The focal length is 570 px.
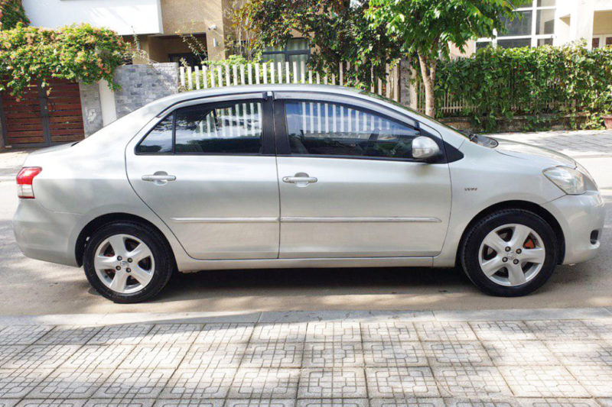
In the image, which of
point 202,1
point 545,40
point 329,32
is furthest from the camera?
point 545,40

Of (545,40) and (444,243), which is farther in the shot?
(545,40)

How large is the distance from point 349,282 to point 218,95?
2.02 m

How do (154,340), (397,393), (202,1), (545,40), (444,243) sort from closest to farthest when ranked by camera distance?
(397,393)
(154,340)
(444,243)
(202,1)
(545,40)

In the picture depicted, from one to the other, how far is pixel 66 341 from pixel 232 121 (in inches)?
81.3

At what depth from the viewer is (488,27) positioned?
29.8ft

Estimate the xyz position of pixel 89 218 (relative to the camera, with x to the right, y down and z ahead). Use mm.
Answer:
(-1751, 124, 4594)

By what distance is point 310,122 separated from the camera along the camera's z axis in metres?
4.64

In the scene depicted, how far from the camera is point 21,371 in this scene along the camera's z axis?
11.5 feet

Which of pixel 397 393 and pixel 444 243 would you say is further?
pixel 444 243

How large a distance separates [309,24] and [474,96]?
505 centimetres

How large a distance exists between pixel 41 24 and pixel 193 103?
54.9 ft

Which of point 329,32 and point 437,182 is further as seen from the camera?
point 329,32

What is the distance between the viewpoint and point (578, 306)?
14.4ft

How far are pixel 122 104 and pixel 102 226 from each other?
12.4 metres

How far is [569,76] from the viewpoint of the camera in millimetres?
15938

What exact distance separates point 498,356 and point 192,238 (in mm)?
2469

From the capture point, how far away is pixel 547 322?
152 inches

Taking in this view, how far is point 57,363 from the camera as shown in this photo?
3.57m

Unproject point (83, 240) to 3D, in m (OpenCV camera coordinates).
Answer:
(-1.85, 0.31, 4.71)

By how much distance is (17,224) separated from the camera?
4785 millimetres

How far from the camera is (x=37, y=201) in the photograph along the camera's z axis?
4664 millimetres

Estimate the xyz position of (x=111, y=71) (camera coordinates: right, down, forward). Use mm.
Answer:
(-5329, -3622, 15570)
